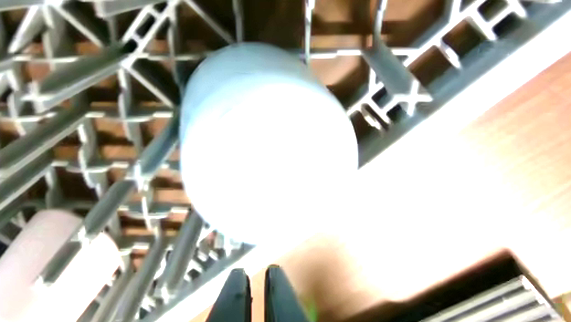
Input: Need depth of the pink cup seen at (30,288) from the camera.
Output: The pink cup seen at (30,288) appears at a camera distance of 21.0cm.
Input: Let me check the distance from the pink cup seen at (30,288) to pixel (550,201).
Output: Measured in 3D, the distance from the pink cup seen at (30,288) to pixel (550,201) is 35.2cm.
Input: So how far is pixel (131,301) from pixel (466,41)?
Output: Taking depth into account, pixel (131,301) and pixel (466,41) are 25.8cm apart.
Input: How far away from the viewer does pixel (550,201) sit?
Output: The range from the camera to pixel (550,201) is 26.3cm.
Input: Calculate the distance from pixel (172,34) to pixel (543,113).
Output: Measured point to point, pixel (172,34) and pixel (543,113) are 22.9cm apart.
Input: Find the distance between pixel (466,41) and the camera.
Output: Along the camera's viewing axis, pixel (466,41) is 20.8cm out.
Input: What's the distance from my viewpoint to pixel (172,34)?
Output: From the viewpoint of this photo, pixel (172,34) is 19.5cm away.
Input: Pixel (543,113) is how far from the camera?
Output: Seen from the camera, pixel (543,113) lies at a depth of 23.3cm.
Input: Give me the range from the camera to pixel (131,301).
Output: The distance from the camera to pixel (131,301) comes out to 22.7cm.
